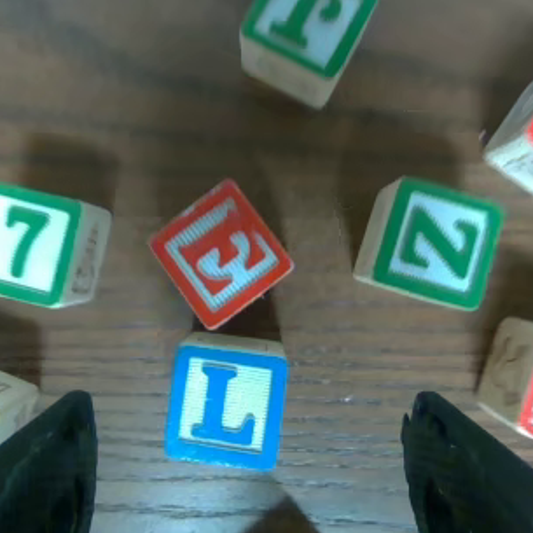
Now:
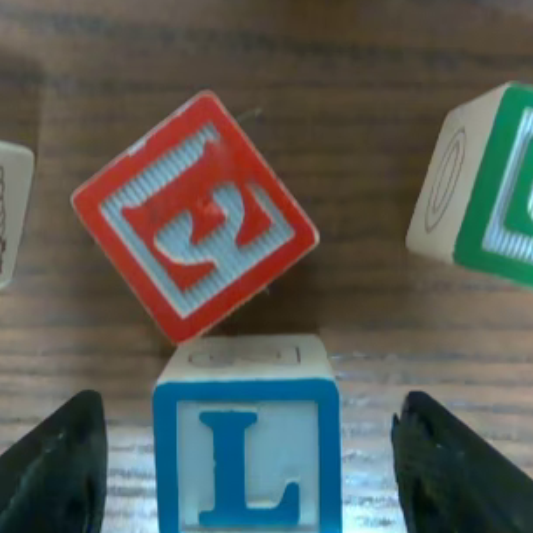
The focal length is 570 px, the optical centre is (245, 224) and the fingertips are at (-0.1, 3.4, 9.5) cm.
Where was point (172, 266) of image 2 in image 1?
[206, 280]
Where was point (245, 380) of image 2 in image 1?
[232, 351]
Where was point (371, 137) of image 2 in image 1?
[331, 206]
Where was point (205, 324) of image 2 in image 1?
[225, 315]
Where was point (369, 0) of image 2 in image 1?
[328, 121]
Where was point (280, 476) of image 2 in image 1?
[244, 412]
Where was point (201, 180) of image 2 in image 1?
[225, 231]
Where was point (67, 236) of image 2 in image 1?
[129, 267]
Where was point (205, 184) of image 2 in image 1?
[227, 233]
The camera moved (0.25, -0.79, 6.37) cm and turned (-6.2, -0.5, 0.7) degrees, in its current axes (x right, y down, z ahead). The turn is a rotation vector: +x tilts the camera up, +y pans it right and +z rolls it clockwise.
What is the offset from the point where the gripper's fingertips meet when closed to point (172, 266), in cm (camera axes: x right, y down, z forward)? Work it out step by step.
In image 1: (206, 280)
Lens distortion: small
With the camera's turn undone = (206, 280) rotated by (6.2, 0.5, -0.7) degrees = (211, 219)
Disparity in y = 219 − 266 = -47 px
Pixels from centre = 219 − 224 = -5 px
Depth = (focal length × move down − pixels from centre × move ahead) / disparity = (570 × (-0.79) − (-5) × 6.37) / (-47) = (-450.3 − (-31.85)) / (-47) = -418.45 / (-47) = 8.9 cm
Right of the camera = (x − centre x) × depth / focal length = (172 − 245) × 8.9 / 570 = -1.1 cm
Down from the camera = (y − centre y) × depth / focal length = (266 − 224) × 8.9 / 570 = 0.7 cm
From the fingertips = (right, down, depth) − fingertips = (-1.1, 0.7, 8.9) − (-0.1, 3.4, 9.5) = (-1.0, -2.7, -0.6) cm
Is that point where the fingertips would close? no
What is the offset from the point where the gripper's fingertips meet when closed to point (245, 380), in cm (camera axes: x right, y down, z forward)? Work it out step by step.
In image 1: (232, 351)
Lens distortion: small
With the camera's turn undone = (232, 351) rotated by (6.2, 0.5, -0.7) degrees = (238, 288)
Disparity in y = 288 − 380 = -92 px
Pixels from centre = 288 − 224 = 64 px
Depth = (focal length × move down − pixels from centre × move ahead) / disparity = (570 × (-0.79) − 64 × 6.37) / (-92) = (-450.3 − 407.68) / (-92) = -857.98 / (-92) = 9.3 cm
Right of the camera = (x − centre x) × depth / focal length = (245 − 245) × 9.3 / 570 = 0.0 cm
Down from the camera = (y − centre y) × depth / focal length = (380 − 224) × 9.3 / 570 = 2.5 cm
From the fingertips = (right, down, depth) − fingertips = (0.0, 2.5, 9.3) − (-0.1, 3.4, 9.5) = (0.1, -0.9, -0.2) cm
Is that point where the fingertips would close? yes
